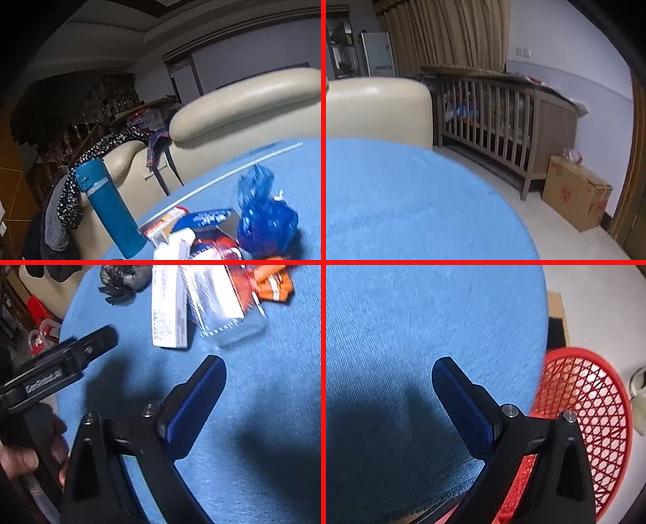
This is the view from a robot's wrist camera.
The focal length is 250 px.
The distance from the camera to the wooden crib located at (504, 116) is 114.0 centimetres.
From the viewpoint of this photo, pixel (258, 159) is 61.6 centimetres away.
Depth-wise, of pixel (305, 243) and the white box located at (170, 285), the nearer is the white box located at (170, 285).
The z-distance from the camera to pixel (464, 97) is 143.8 centimetres.
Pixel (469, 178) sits 35.8 centimetres from the camera.
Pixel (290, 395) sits 17.0 centimetres from the camera.
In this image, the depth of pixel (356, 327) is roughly 20.3 centimetres.
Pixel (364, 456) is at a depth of 13.1 centimetres.
